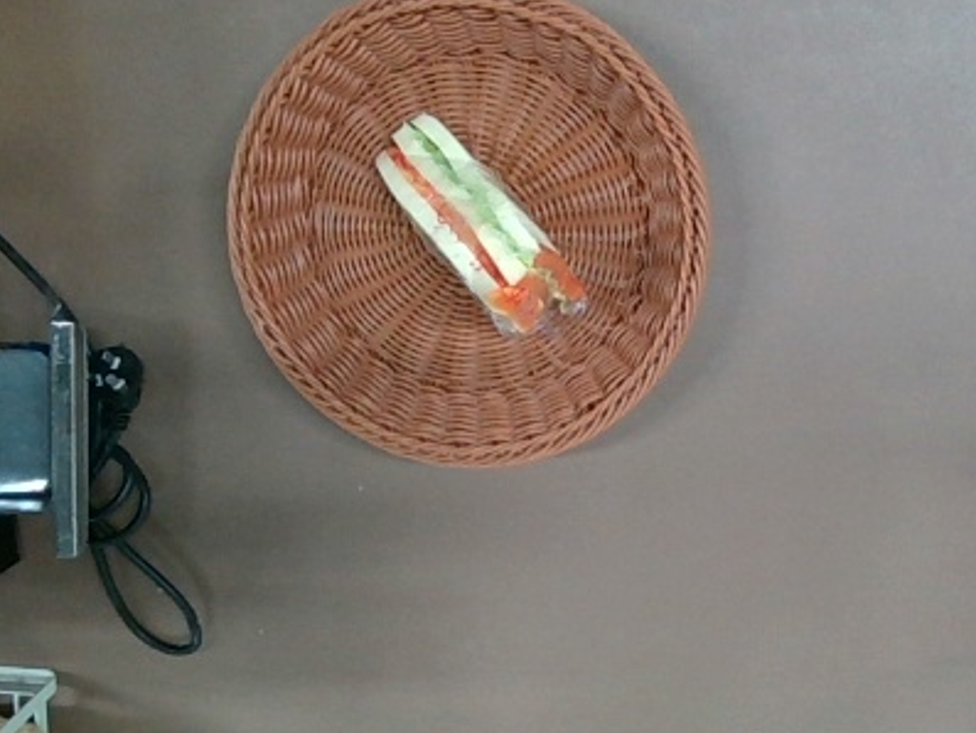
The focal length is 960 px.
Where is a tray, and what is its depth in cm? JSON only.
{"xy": [357, 313], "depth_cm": 62.9}
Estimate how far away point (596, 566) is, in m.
0.683
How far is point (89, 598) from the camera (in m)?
0.686
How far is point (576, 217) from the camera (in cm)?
61.8
